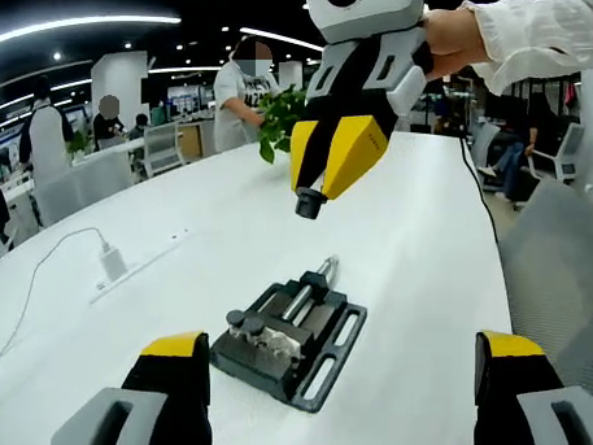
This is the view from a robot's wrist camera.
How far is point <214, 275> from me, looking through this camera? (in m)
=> Its depth is about 0.421 m.
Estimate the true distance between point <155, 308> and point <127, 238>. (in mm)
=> Just about 307 mm.
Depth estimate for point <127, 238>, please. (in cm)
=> I'd estimate 56.9 cm.
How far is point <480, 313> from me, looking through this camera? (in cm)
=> Close to 28.1 cm.
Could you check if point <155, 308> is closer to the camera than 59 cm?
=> Yes.
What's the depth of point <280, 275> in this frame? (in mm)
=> I'd say 411 mm.
